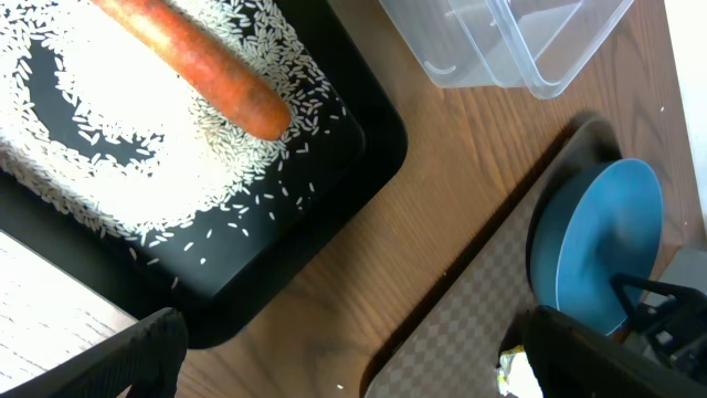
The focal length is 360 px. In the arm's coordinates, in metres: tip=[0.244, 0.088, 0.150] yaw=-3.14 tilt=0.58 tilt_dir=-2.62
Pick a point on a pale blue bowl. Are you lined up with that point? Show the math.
Pale blue bowl: at (600, 226)
Going straight down, the gripper lands at: (234, 212)
Gap right in the image: about 0.416 m
Gap up in the image: about -0.054 m
Image right, in the arm's axes = (cos(yaw), sin(yaw)) = (cos(-3.14), sin(-3.14)) = (-1.000, -0.002)
Image up, in the arm's axes = (-sin(yaw), cos(yaw)) = (0.002, -1.000)
Move = gap right * image right + gap up * image up = 0.416 * (-1.000, -0.002) + (-0.054) * (0.002, -1.000) = (-0.416, 0.053) m
Target = tip + move = (0.244, 0.088) + (-0.416, 0.053) = (-0.172, 0.141) m
Distance to move = sqrt((-0.416)^2 + 0.053^2) = 0.419 m
Lined up (within 0.02 m)? 0.419 >= 0.02, so no
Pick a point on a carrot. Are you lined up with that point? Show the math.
Carrot: at (224, 81)
Going straight down, the gripper lands at: (234, 212)
Gap right in the image: about -0.007 m
Gap up in the image: about 0.077 m
Image right, in the arm's axes = (cos(yaw), sin(yaw)) = (cos(-3.14), sin(-3.14)) = (-1.000, -0.002)
Image up, in the arm's axes = (-sin(yaw), cos(yaw)) = (0.002, -1.000)
Move = gap right * image right + gap up * image up = -0.007 * (-1.000, -0.002) + 0.077 * (0.002, -1.000) = (0.007, -0.077) m
Target = tip + move = (0.244, 0.088) + (0.007, -0.077) = (0.251, 0.011) m
Distance to move = sqrt(0.007^2 + (-0.077)^2) = 0.077 m
Lined up (within 0.02 m)? 0.077 >= 0.02, so no
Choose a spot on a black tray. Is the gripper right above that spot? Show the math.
Black tray: at (222, 293)
Going straight down, the gripper lands at: (234, 212)
Gap right in the image: about -0.010 m
Gap up in the image: about -0.052 m
Image right, in the arm's axes = (cos(yaw), sin(yaw)) = (cos(-3.14), sin(-3.14)) = (-1.000, -0.002)
Image up, in the arm's axes = (-sin(yaw), cos(yaw)) = (0.002, -1.000)
Move = gap right * image right + gap up * image up = -0.010 * (-1.000, -0.002) + (-0.052) * (0.002, -1.000) = (0.010, 0.052) m
Target = tip + move = (0.244, 0.088) + (0.010, 0.052) = (0.254, 0.140) m
Distance to move = sqrt(0.010^2 + 0.052^2) = 0.053 m
Lined up (within 0.02 m)? 0.053 >= 0.02, so no
